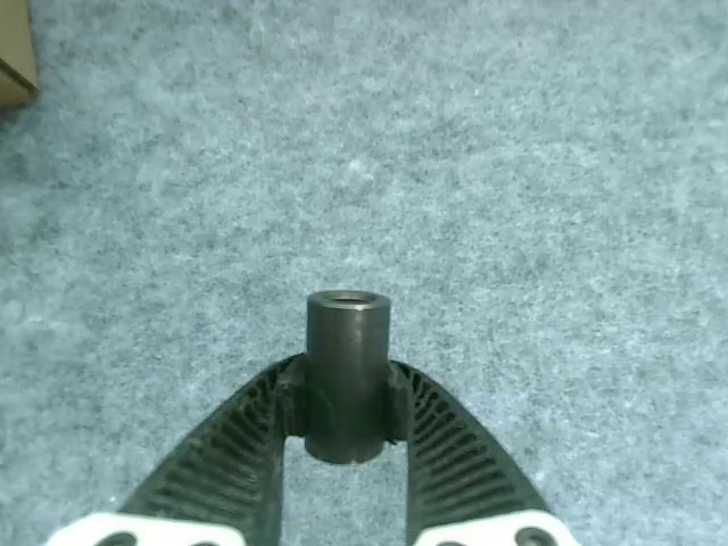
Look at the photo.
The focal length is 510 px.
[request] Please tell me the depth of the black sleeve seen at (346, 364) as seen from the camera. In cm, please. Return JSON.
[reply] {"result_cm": 10.5}
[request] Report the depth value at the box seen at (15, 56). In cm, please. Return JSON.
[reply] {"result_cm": 15.4}
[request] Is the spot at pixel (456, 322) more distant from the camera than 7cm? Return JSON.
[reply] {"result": true}
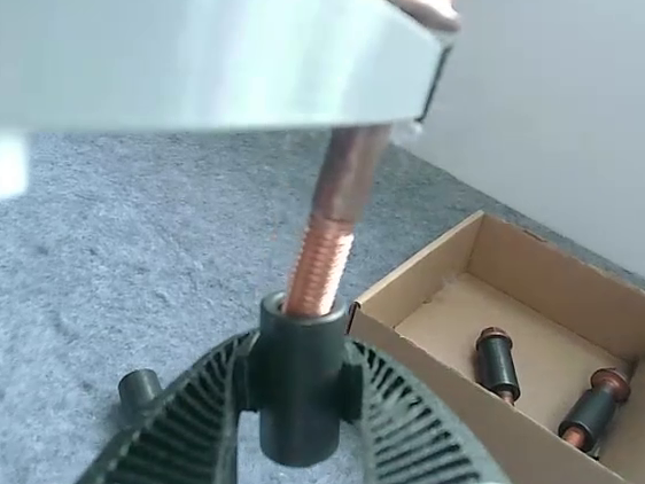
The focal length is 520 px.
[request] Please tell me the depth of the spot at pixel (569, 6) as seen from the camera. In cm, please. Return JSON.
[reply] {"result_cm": 40.5}
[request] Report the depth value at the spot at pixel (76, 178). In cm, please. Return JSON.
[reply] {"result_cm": 40.4}
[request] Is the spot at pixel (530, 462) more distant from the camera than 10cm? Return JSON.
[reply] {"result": true}
